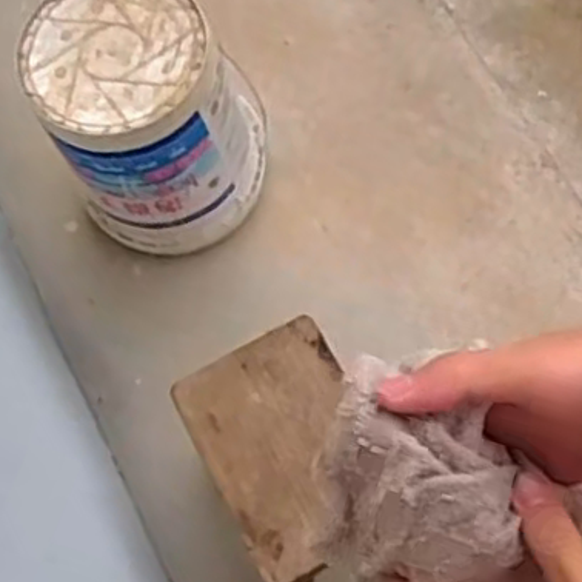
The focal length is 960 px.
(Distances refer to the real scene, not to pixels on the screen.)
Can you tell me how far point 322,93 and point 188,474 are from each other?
2.120 ft

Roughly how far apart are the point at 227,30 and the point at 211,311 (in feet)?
1.54

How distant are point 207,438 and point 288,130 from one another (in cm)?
58.4

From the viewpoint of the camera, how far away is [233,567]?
1.45 meters

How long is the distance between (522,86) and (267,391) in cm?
72.5

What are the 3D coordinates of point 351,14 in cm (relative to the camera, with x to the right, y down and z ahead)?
(10.4, -47.0, 164.3)

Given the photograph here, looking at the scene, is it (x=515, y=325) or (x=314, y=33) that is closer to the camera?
(x=515, y=325)

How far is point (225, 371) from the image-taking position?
1.22m

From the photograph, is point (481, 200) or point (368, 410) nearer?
point (368, 410)

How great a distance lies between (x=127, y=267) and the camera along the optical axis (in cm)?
155.1

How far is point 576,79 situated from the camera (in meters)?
1.58

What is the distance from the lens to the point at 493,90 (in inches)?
62.23

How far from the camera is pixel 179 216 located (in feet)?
4.67

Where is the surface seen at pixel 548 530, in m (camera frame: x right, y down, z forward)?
(0.097, 0.091, 0.357)

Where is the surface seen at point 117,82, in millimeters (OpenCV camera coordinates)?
(-220, -266, 1256)

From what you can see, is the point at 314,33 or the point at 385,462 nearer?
the point at 385,462

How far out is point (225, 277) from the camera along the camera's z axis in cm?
154.7

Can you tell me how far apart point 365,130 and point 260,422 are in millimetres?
581

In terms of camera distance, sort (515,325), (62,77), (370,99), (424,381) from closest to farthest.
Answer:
(424,381) < (62,77) < (515,325) < (370,99)

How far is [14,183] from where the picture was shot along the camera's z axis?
5.065ft

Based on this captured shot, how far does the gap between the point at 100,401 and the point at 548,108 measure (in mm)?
854

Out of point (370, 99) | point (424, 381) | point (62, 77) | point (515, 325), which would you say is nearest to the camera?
point (424, 381)

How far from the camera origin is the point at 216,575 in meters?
1.44
